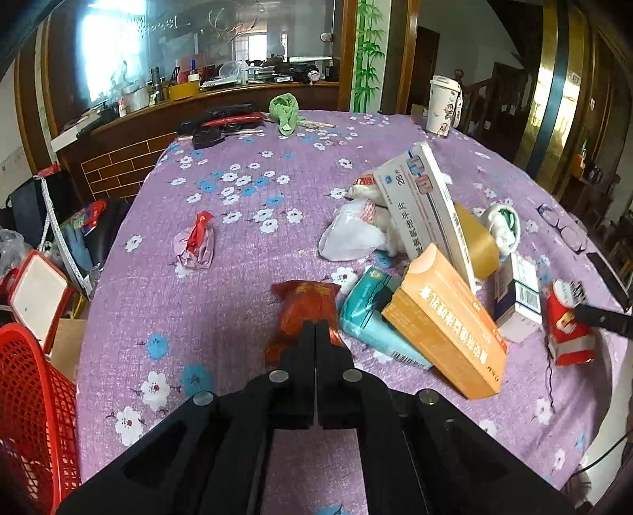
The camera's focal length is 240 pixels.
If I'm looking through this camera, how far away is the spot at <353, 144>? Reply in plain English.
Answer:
From where the picture was taken, the spot at <353, 144> is about 0.44 m away.
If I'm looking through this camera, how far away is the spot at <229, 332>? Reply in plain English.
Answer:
From where the picture was taken, the spot at <229, 332> is about 0.16 m away.
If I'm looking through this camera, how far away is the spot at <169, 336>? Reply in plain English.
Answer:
From where the picture was taken, the spot at <169, 336> is about 0.15 m away.
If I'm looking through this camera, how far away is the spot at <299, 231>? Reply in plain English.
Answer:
From where the picture was taken, the spot at <299, 231> is about 0.24 m away.
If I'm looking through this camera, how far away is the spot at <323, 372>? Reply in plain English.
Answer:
From where the picture was taken, the spot at <323, 372> is about 0.08 m away.
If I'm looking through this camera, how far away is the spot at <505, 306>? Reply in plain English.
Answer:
From where the picture was taken, the spot at <505, 306> is about 0.16 m away.
